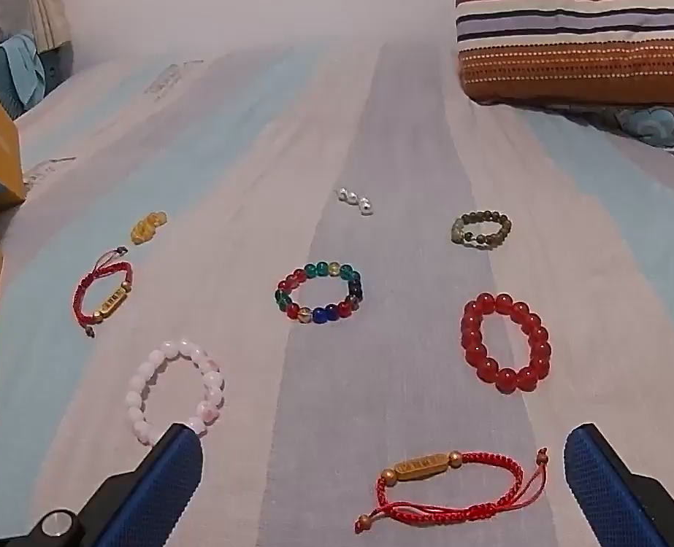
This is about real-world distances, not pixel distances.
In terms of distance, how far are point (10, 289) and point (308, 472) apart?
0.348 metres

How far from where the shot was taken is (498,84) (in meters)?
0.779

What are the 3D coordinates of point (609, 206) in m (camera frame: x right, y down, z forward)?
(0.302, -0.081, 0.435)

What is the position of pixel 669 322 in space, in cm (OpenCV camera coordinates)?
(25.7, 3.4, 27.9)

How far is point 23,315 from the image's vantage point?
325 millimetres

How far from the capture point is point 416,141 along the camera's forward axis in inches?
24.20

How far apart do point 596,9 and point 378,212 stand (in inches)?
25.92

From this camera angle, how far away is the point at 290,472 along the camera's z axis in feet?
0.709

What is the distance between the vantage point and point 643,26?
0.577m

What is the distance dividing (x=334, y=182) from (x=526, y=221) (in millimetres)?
208

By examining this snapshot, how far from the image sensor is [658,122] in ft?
2.098

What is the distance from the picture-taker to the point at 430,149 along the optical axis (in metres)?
0.583

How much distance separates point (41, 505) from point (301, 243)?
0.285 metres

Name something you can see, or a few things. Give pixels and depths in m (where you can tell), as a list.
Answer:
- striped bed [631, 238]: 0.375 m
- red cord bracelet [453, 481]

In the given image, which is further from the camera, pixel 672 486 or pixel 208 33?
pixel 208 33

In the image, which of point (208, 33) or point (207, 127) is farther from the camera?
point (208, 33)

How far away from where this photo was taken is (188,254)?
0.378 metres
